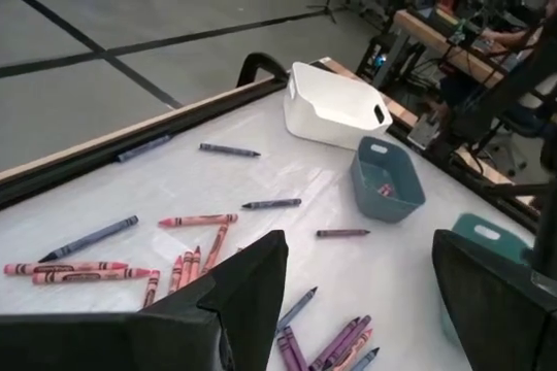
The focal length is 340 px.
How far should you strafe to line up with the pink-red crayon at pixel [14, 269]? Roughly 28.6 centimeters to the left for the pink-red crayon at pixel [14, 269].
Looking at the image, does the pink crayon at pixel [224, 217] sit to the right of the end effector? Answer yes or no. No
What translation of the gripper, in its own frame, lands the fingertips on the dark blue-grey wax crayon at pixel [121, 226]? The hand-frame displacement from the fingertips to the dark blue-grey wax crayon at pixel [121, 226] is 23.5 centimeters to the left, 10.4 centimeters down and 22.4 centimeters forward.
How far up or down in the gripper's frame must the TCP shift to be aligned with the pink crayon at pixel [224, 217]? The TCP, moving up or down in the gripper's frame to center on the pink crayon at pixel [224, 217], needs to go 12.4 centimeters down.
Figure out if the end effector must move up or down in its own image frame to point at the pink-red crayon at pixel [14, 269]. Down, in the camera frame.
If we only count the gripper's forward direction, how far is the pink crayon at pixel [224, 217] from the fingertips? Approx. 28.9 centimeters.
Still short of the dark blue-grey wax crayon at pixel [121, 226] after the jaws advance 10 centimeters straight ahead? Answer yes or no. Yes
